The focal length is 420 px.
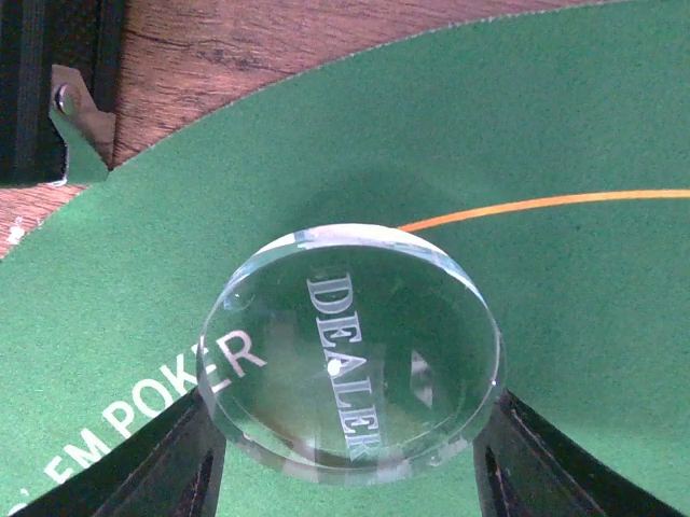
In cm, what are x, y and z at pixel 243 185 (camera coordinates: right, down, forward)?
(-2.2, -1.6, 9.2)

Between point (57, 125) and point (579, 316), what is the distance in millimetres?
113

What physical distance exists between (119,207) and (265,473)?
0.074 m

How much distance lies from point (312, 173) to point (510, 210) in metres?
0.043

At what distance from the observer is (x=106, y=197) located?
95 millimetres

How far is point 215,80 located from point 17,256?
6.4 cm

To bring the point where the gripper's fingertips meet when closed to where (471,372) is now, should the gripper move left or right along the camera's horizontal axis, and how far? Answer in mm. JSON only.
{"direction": "right", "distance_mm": 25}

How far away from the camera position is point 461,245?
92 mm

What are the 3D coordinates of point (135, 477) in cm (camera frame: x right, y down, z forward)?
(-3.0, 3.2, 6.1)

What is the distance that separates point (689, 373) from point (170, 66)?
134 mm

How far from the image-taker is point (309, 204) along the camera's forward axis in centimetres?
9.2

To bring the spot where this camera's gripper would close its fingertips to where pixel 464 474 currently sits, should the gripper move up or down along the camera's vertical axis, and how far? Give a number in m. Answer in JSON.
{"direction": "down", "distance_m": 0.019}

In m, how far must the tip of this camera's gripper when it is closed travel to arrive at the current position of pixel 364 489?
0.026

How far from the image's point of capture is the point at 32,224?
100 millimetres

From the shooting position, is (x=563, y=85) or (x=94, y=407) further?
(x=94, y=407)

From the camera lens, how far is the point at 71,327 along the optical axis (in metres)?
0.102

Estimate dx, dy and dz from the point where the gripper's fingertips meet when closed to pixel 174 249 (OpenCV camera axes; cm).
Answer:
(-4.0, -3.6, 0.1)

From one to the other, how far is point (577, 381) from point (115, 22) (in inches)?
5.00

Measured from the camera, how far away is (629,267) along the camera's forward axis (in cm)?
9.1

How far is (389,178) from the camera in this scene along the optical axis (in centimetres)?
9.0

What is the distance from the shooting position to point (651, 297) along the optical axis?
9.2cm

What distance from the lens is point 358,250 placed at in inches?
3.16

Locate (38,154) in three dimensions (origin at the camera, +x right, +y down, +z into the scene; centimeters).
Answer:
(-5.4, -1.8, 7.4)
